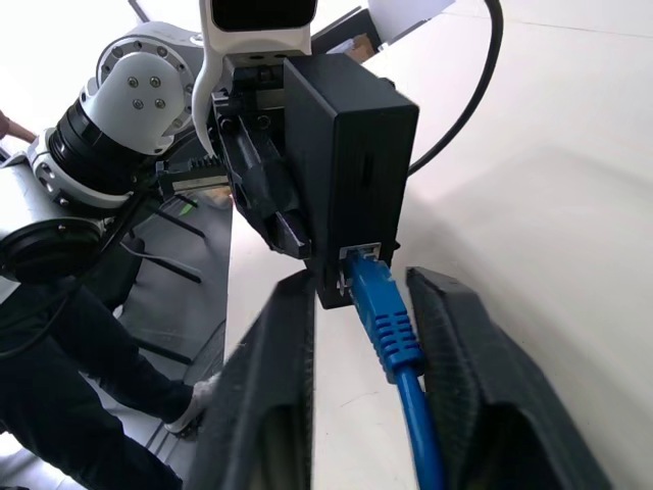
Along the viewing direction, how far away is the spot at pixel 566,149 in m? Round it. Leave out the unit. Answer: 0.26
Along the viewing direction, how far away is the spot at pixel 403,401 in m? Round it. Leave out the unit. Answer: 0.08
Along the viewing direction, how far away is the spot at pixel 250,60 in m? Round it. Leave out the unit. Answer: 0.17
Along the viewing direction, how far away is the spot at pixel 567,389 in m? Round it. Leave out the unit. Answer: 0.17
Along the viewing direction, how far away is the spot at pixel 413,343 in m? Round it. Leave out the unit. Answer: 0.08
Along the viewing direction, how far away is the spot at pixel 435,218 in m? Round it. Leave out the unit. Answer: 0.28
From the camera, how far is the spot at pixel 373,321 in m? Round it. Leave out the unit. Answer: 0.09
